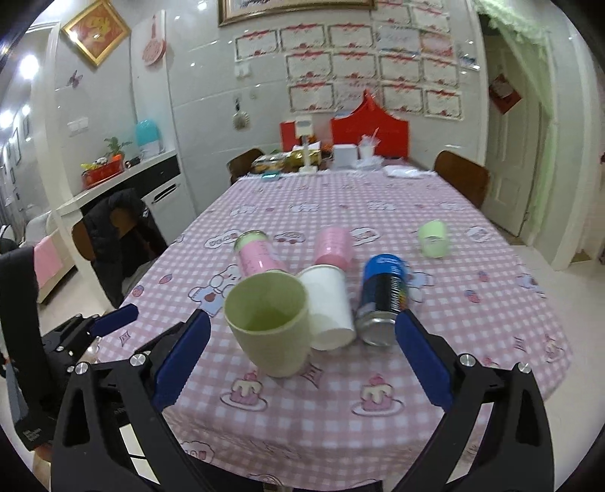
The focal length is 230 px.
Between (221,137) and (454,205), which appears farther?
(221,137)

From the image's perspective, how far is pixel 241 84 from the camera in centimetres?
115.9

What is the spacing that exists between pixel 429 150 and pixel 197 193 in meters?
1.65

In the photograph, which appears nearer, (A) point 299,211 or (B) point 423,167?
(A) point 299,211

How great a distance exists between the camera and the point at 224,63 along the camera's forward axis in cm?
107.4

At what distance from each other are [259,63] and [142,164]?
0.93 metres

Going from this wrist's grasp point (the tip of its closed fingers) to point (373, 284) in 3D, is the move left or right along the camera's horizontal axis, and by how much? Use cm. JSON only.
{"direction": "right", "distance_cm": 8.5}

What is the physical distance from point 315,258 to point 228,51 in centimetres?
148.4

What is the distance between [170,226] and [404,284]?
5.093 feet

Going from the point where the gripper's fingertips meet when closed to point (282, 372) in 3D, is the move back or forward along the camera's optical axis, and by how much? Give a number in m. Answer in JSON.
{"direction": "forward", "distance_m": 0.097}

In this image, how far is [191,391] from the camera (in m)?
0.22

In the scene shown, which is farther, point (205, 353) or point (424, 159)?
point (424, 159)

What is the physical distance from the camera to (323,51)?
100.1 centimetres

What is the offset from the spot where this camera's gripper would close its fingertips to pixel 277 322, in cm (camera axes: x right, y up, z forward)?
(-2.9, -5.0, 12.8)

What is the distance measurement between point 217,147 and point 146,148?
0.54 meters

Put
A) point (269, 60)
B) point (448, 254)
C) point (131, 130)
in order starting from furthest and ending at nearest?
point (131, 130), point (269, 60), point (448, 254)

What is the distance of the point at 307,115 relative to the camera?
1.24m

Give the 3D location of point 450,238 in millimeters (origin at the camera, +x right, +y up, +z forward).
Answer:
(327, 18, 442)

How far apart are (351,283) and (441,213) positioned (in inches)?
14.72

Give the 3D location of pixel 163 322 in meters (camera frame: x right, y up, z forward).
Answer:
(-0.224, -0.123, 0.316)

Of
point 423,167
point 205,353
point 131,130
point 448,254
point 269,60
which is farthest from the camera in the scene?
point 131,130

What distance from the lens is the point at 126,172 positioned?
99.1cm

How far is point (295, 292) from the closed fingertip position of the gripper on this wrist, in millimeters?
101

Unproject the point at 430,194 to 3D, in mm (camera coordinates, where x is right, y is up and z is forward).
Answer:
(410, 165, 653)

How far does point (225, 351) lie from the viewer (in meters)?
0.27

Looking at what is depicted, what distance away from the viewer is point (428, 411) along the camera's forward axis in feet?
0.57

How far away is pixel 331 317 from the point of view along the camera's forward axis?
0.806 feet
